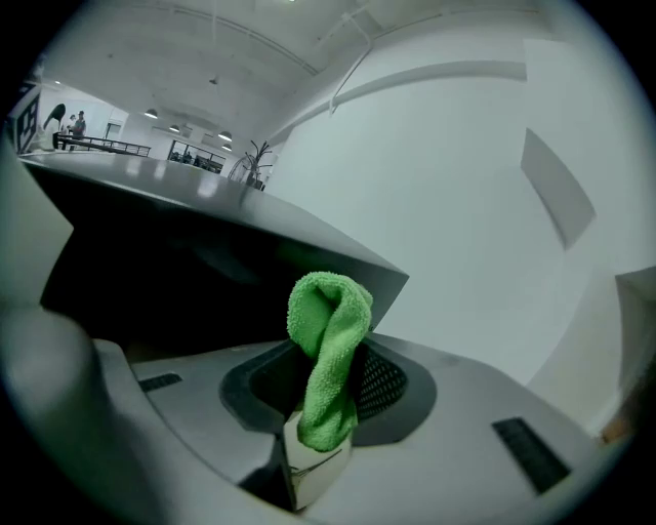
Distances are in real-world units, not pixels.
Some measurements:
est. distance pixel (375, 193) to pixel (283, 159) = 153.3 cm
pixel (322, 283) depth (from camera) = 8.5 cm
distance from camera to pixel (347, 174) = 69.9 cm
